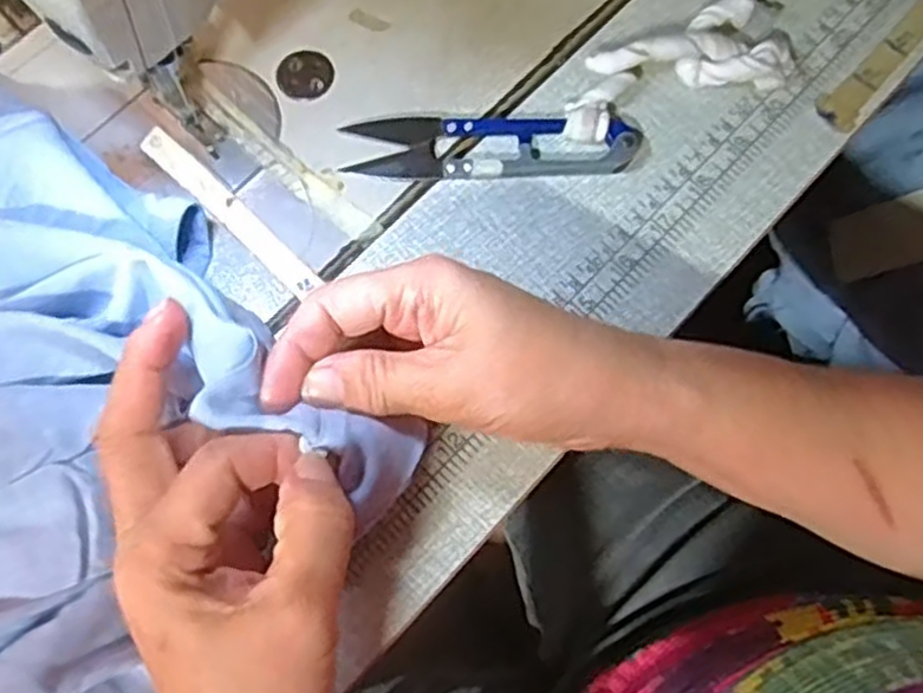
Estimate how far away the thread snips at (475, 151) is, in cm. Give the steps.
Edge pixels: (344, 133), (640, 129)
Real size: about 12.3 cm
Apparent size = sqrt((640 - 344)^2 + (133 - 129)^2) = 296 px
Focal length: about 820 px
Distance = focal length * real size / apparent size = 820 * 12.3 / 296 = 34.1 cm
